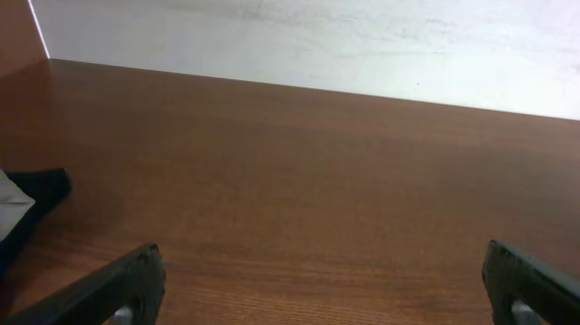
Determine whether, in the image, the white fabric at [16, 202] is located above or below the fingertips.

above

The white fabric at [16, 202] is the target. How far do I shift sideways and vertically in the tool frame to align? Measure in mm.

left: 281, down: 107

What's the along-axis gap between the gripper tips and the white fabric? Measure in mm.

170

